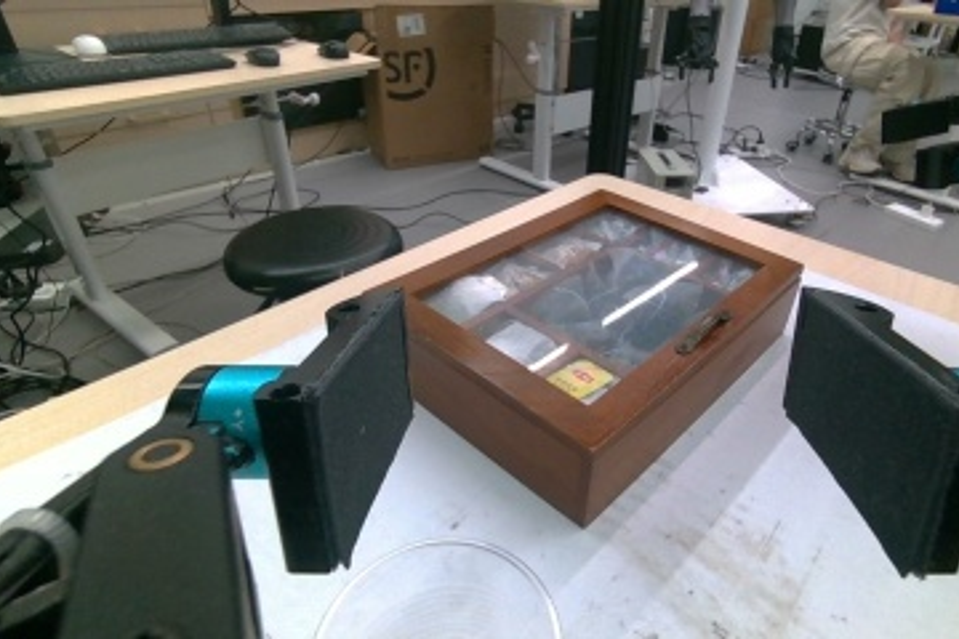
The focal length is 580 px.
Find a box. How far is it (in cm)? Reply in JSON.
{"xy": [430, 91], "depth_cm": 252.0}
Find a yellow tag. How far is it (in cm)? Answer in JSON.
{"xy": [582, 379], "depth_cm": 32.5}
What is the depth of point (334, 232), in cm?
108.3
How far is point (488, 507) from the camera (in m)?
0.312
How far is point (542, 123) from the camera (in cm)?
235.7
